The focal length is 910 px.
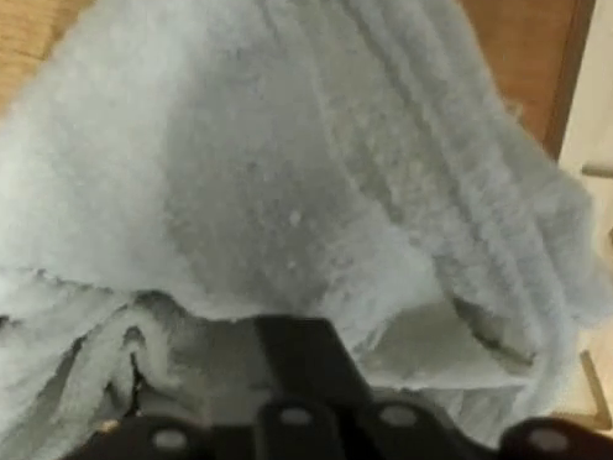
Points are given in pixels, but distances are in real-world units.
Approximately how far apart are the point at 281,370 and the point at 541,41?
0.233m

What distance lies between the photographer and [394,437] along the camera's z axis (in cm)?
12.7

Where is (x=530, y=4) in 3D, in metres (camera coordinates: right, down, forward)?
(0.076, -0.079, 0.340)

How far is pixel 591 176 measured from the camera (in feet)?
1.143

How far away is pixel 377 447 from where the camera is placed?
12.4 centimetres

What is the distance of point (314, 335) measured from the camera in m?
0.161

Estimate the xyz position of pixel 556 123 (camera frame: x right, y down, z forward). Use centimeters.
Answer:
(8.7, -3.8, 34.8)

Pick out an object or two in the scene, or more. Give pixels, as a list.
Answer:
- towel (250,125)

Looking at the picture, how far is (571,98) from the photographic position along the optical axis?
13.40 inches

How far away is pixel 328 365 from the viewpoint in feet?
0.489

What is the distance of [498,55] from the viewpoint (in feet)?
1.125

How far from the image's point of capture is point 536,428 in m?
0.131
